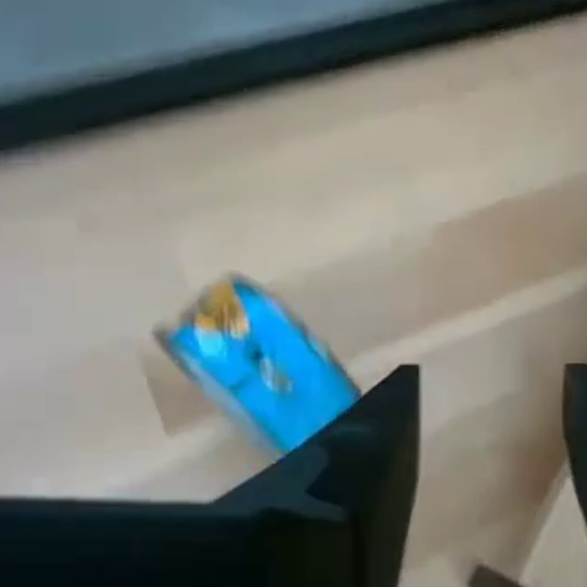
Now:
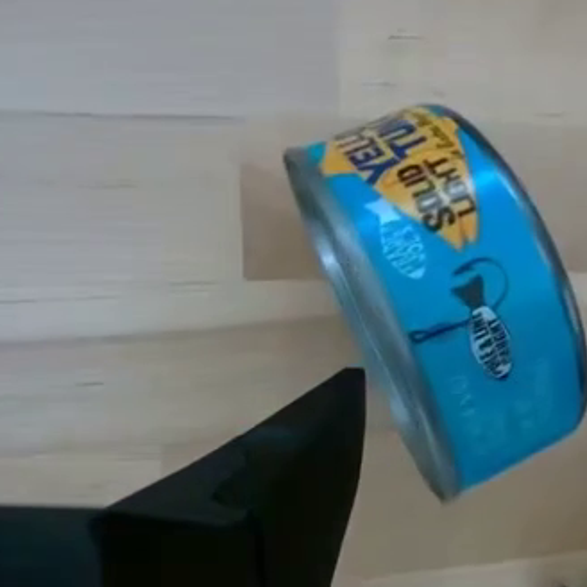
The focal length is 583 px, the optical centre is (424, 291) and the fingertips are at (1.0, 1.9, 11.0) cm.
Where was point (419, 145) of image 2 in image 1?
[213, 298]
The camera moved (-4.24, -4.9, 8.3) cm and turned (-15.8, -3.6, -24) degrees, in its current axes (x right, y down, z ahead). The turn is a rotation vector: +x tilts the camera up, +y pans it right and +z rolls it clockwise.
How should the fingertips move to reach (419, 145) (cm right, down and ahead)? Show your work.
Match in image 1: (213, 298)
Lens distortion: small
With the camera's turn undone = (213, 298) rotated by (15.8, 3.6, 24) degrees = (292, 56)
Disparity in x = 292 - 419 = -127 px
Pixels from centre = 292 - 424 = -132 px
Depth = (focal length * move right - pixels from centre * move ahead) / disparity = (583 * (-4.24) - (-132) * 8.3) / (-127) = (-2471.92 - (-1095.6)) / (-127) = -1376.32 / (-127) = 10.8 cm
Right of the camera = (x - centre x) * depth / focal length = (419 - 424) * 10.8 / 583 = -0.1 cm
Down from the camera = (y - centre y) * depth / focal length = (145 - 291) * 10.8 / 583 = -2.7 cm
Offset = (right, down, depth) - fingertips = (-0.1, -2.7, 10.8) - (1.0, 1.9, 11.0) = (-1.1, -4.6, -0.2) cm
Between the fingers? no
